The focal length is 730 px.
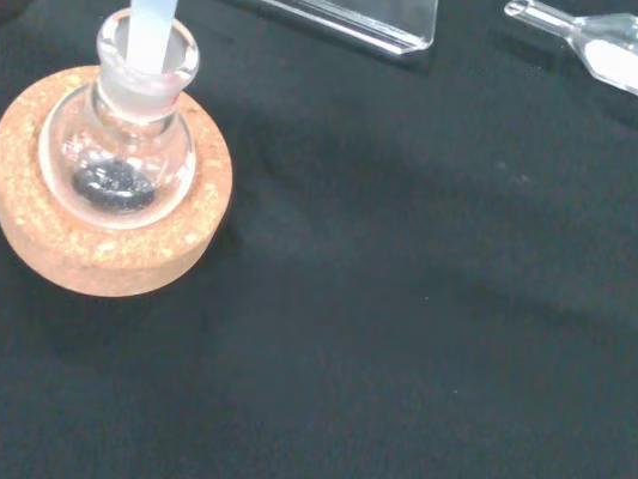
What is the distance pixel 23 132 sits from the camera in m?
0.240

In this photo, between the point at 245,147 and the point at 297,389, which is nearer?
the point at 297,389

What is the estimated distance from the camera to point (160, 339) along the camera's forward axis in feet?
0.844

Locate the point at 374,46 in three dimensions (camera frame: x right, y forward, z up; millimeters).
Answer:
(26, 350, 92)

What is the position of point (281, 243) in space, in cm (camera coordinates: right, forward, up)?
(-1.5, 28.9, -0.2)

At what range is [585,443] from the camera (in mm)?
300

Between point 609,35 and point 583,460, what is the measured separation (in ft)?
0.736

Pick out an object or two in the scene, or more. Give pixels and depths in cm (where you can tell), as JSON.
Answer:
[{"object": "small round-bottom flask", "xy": [123, 159], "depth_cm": 23.1}, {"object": "clear scoop", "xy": [608, 54]}]

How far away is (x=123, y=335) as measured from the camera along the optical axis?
0.253 meters

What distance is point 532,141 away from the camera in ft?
1.182

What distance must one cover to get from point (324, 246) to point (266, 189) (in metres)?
0.033

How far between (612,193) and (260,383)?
0.208 m

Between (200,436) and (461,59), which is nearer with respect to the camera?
(200,436)

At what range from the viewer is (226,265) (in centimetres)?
27.8

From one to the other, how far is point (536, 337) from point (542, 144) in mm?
103

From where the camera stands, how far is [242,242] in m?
0.284

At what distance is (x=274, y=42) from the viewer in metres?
0.330

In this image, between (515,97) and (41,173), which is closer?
(41,173)
